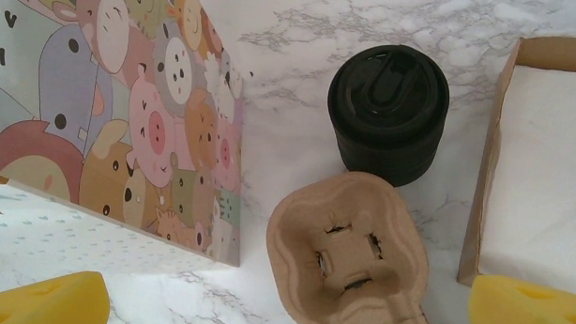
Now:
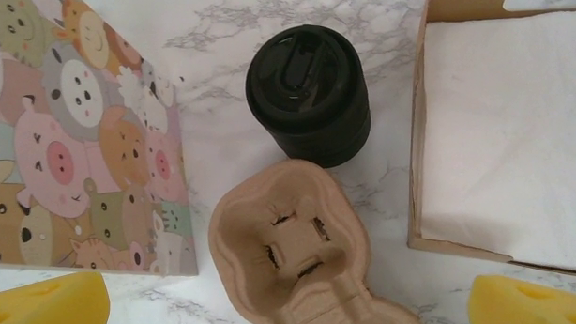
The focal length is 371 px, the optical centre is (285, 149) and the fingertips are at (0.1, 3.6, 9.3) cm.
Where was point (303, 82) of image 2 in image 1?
[392, 100]
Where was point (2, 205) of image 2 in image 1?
[116, 162]
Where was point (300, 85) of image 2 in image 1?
[387, 102]
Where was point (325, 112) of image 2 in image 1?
[407, 132]
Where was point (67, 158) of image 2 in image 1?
[161, 129]
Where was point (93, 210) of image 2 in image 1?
[173, 184]
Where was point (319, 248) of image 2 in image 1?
[370, 264]
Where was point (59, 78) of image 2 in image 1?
[165, 52]
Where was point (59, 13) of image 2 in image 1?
out of view
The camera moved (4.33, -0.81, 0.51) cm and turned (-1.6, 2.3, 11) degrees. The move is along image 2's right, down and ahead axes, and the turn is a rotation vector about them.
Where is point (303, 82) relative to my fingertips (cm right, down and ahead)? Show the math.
Same point in image 1: (392, 100)
Lens distortion: small
With the camera's turn undone = (392, 100) rotated by (1.6, -2.3, -11) degrees = (364, 72)
Disparity in x = 364 - 303 = 61 px
Pixels from centre = 364 - 285 = 79 px
Depth = (focal length · move right - pixels from centre · move ahead) / disparity = (371 · 4.33 - 79 · 0.51) / 61 = (1606.43 - 40.29) / 61 = 1566.14 / 61 = 25.7 cm
Right of the camera = (x - centre x) · depth / focal length = (303 - 285) · 25.7 / 371 = 1.2 cm
Down from the camera = (y - centre y) · depth / focal length = (82 - 149) · 25.7 / 371 = -4.6 cm
Offset = (right, down, depth) - fingertips = (1.2, -4.6, 25.7) - (0.1, 3.6, 9.3) = (1.1, -8.2, 16.4) cm
Would closing now pinch that exact spot? no
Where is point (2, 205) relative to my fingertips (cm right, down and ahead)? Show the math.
Same point in image 1: (116, 162)
Lens distortion: small
With the camera's turn undone = (116, 162) rotated by (1.6, -2.3, -11) degrees = (103, 186)
Disparity in x = 103 - 2 = 101 px
Pixels from centre = 103 - 285 = -182 px
Depth = (focal length · move right - pixels from centre · move ahead) / disparity = (371 · 4.33 - (-182) · 0.51) / 101 = (1606.43 - (-92.82)) / 101 = 1699.25 / 101 = 16.8 cm
Right of the camera ≈ -13.0 cm
Down from the camera ≈ 2.6 cm
Offset = (right, down, depth) - fingertips = (-13.0, 2.6, 16.8) - (0.1, 3.6, 9.3) = (-13.1, -1.0, 7.5) cm
Would closing now pinch that exact spot? no
